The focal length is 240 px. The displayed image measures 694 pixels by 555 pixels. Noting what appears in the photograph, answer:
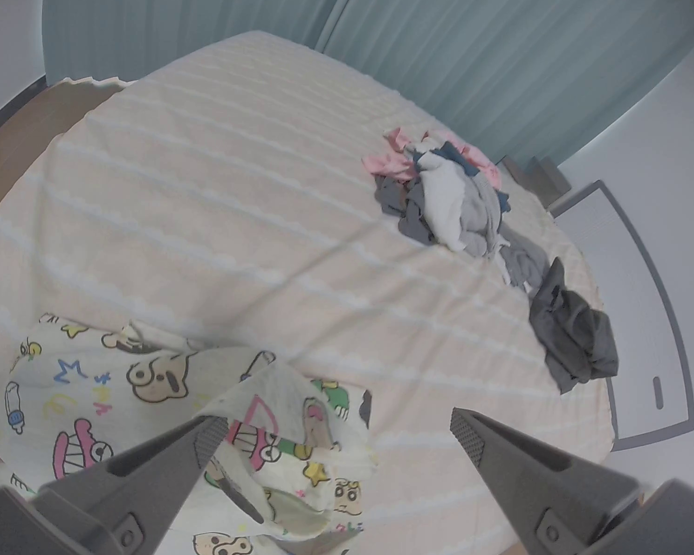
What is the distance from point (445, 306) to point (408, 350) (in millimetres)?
116

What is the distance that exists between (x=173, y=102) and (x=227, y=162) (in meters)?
0.204

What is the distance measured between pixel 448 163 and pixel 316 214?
0.900ft

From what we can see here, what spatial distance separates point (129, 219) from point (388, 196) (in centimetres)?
36.9

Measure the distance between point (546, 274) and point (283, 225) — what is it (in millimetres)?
685

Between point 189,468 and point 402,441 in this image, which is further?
point 402,441

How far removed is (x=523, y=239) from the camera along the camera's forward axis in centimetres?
57.8

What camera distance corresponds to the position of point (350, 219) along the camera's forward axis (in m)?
0.352

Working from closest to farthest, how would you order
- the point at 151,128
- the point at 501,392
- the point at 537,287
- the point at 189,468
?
the point at 189,468 < the point at 151,128 < the point at 501,392 < the point at 537,287

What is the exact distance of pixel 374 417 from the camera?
223 mm

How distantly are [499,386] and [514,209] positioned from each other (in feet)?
2.706

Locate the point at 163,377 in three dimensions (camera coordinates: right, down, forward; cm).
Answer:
(-11.0, 5.8, 11.5)

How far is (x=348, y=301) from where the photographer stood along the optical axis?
280mm

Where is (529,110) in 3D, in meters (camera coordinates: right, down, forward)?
(1.076, -1.003, 1.069)

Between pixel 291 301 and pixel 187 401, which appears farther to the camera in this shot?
pixel 291 301

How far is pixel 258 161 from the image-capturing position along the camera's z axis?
1.072ft

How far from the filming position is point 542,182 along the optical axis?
138.9 cm

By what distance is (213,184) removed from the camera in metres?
0.273

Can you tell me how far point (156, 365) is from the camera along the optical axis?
0.380ft

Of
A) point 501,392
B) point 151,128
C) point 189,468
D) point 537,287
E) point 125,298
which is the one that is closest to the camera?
point 189,468

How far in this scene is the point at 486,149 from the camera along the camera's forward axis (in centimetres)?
135.5

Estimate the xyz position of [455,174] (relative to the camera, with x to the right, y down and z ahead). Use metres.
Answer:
(0.197, -0.190, 0.407)

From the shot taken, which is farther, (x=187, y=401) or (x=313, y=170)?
(x=313, y=170)
